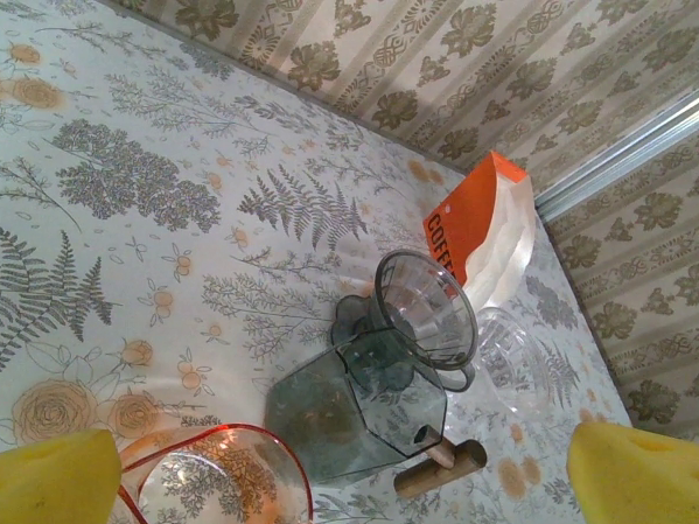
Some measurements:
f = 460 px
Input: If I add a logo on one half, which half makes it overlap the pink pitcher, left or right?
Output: left
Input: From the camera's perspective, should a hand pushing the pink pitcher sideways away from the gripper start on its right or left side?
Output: right
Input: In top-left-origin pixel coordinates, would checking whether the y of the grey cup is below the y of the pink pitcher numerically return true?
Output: yes
